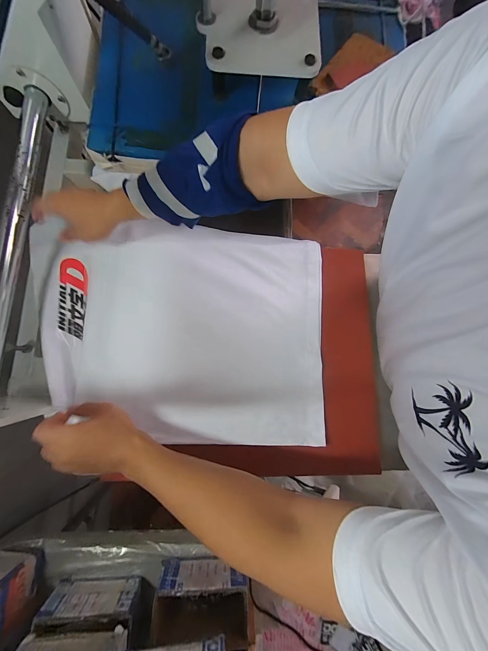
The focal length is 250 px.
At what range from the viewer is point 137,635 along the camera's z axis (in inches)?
18.52

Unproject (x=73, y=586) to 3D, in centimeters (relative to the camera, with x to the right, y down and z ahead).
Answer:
(-32.4, 49.2, 48.6)

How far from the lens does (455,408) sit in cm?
23.3

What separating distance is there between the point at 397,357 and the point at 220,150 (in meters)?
0.343

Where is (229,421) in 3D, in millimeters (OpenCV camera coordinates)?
(-27, 163, 433)

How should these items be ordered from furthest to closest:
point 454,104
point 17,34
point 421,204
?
point 17,34 > point 421,204 > point 454,104

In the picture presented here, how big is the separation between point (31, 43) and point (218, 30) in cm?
30.1

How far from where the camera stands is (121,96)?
0.470 metres

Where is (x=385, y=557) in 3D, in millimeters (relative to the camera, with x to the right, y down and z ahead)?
(108, 178, 203)

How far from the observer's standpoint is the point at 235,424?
1.421ft

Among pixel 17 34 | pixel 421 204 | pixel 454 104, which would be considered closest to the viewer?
pixel 454 104

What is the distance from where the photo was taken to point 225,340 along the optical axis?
0.461 m

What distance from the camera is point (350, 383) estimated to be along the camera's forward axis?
18.88 inches

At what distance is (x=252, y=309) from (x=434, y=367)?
0.284 meters

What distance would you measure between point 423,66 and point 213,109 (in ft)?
1.422

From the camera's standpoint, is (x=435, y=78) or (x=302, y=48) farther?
(x=302, y=48)

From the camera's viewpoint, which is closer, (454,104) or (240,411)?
(454,104)

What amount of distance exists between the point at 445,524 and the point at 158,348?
416 mm

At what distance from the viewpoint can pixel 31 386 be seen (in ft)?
1.691

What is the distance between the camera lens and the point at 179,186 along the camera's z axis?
0.309m

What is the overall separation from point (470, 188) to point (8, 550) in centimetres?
87.2

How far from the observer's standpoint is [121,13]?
39.4cm

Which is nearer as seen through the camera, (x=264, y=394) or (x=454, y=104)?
(x=454, y=104)
